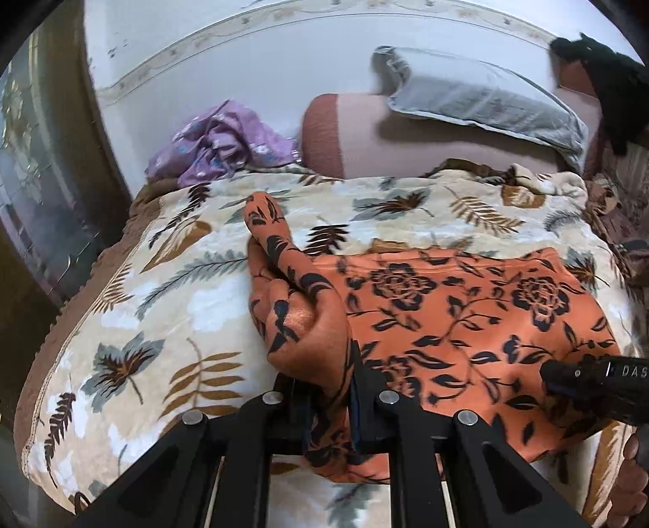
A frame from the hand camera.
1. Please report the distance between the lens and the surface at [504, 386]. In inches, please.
6.6 inches
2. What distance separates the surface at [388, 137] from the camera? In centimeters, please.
53.4 centimeters
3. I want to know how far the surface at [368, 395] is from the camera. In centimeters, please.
7.7 centimeters
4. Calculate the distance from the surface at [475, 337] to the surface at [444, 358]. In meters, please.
0.042 meters
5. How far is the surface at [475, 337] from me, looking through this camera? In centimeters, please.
20.8 centimeters
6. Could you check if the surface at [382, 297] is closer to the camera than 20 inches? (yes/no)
yes
